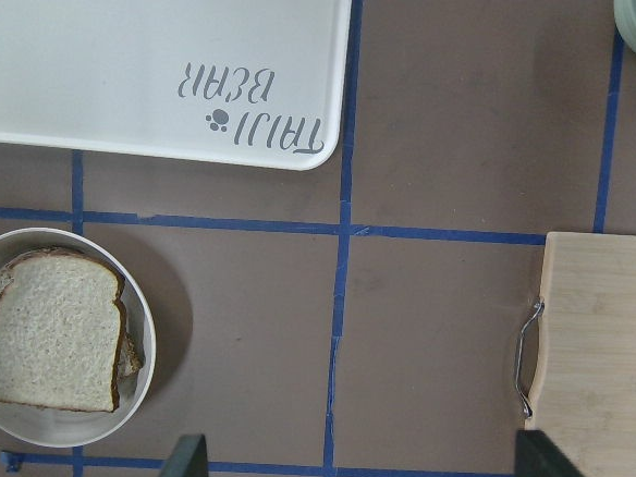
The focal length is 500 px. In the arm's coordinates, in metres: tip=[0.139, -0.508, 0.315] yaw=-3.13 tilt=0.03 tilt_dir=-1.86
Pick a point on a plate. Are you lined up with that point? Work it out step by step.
Plate: pixel (68, 430)
Going straight down, the gripper lands at: (331, 300)
Offset right in the image ≈ -0.250 m
Offset up in the image ≈ -0.117 m
Image right, in the arm's axes = (cos(yaw), sin(yaw)) = (cos(-3.13), sin(-3.13)) = (-1.000, -0.012)
Image up, in the arm's axes = (-sin(yaw), cos(yaw)) = (0.012, -1.000)
Move = offset right × image right + offset up × image up = -0.250 × (-1.000, -0.012) + (-0.117) × (0.012, -1.000) = (0.249, 0.120) m
Target = tip + move = (0.139, -0.508) + (0.249, 0.120) = (0.388, -0.388) m
Distance to move = √(0.249² + 0.120²) = 0.276 m
Lined up (within 0.02 m)? 0.276 ≥ 0.02, so no
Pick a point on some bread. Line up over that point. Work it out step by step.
Bread: pixel (52, 344)
Going straight down, the gripper lands at: (331, 300)
Offset right in the image ≈ -0.251 m
Offset up in the image ≈ -0.031 m
Image right, in the arm's axes = (cos(yaw), sin(yaw)) = (cos(-3.13), sin(-3.13)) = (-1.000, -0.012)
Image up, in the arm's axes = (-sin(yaw), cos(yaw)) = (0.012, -1.000)
Move = offset right × image right + offset up × image up = -0.251 × (-1.000, -0.012) + (-0.031) × (0.012, -1.000) = (0.251, 0.034) m
Target = tip + move = (0.139, -0.508) + (0.251, 0.034) = (0.390, -0.474) m
Distance to move = √(0.251² + 0.034²) = 0.253 m
Lined up already (within 0.02 m)? 0.253 ≥ 0.02, so no
